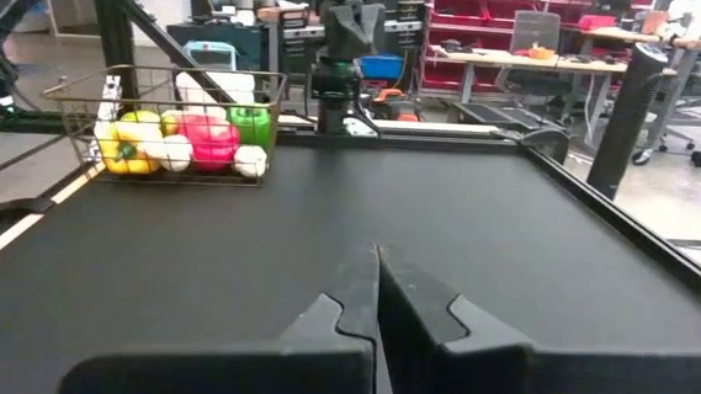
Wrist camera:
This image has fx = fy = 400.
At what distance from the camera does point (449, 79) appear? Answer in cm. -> About 436.6 centimetres
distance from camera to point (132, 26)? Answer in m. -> About 0.632 metres
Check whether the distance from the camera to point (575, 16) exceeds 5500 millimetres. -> No
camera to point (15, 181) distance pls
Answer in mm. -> About 2399 millimetres
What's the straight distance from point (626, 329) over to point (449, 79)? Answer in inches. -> About 170.6 inches
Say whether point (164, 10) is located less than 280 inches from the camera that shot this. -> Yes
